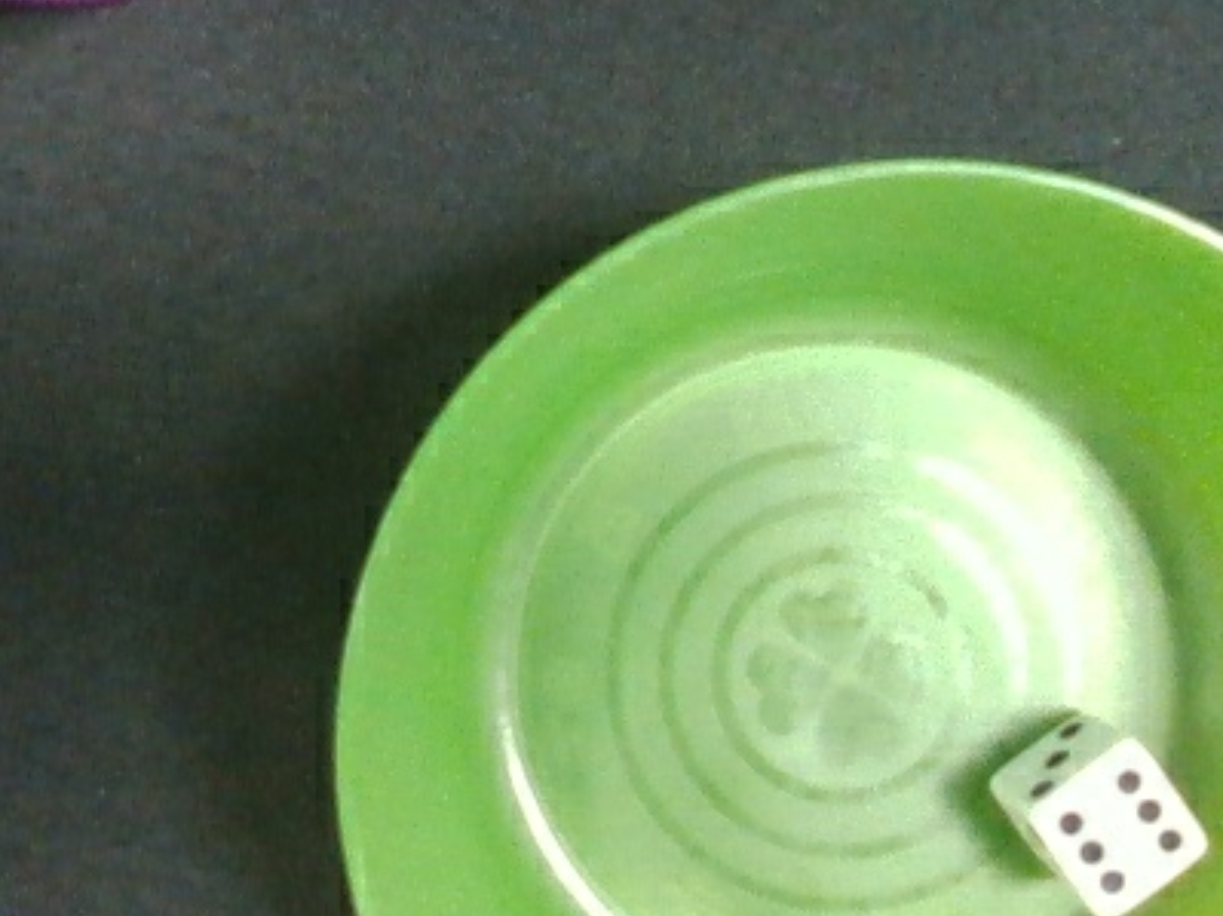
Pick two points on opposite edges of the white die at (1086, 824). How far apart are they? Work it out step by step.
Physical span ≈ 1.7 cm
Opposite edges: (1047, 856), (1161, 767)
Span in the image = sqrt((1161 - 1047)^2 + (856 - 767)^2) = 145 px
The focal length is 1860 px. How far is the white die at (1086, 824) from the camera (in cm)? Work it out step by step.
Distance = focal length * physical span / span in the image = 1860 * 1.7 / 145 = 21.8 cm
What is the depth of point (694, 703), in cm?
23.2
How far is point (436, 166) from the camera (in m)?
0.234
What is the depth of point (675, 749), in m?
0.232
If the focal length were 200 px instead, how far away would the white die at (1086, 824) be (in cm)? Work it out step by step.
Distance = focal length * physical span / span in the image = 200 * 1.7 / 145 = 2.3 cm
